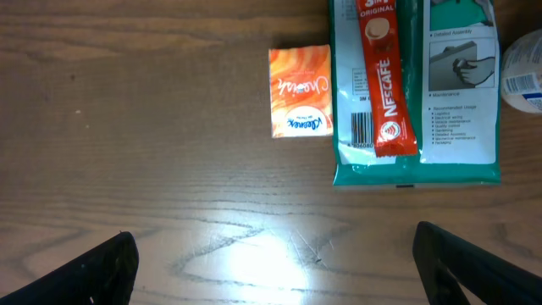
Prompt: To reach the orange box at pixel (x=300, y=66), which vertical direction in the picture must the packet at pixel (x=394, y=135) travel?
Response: up

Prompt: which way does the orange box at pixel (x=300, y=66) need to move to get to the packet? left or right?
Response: right

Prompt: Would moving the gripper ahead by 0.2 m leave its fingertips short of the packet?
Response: no

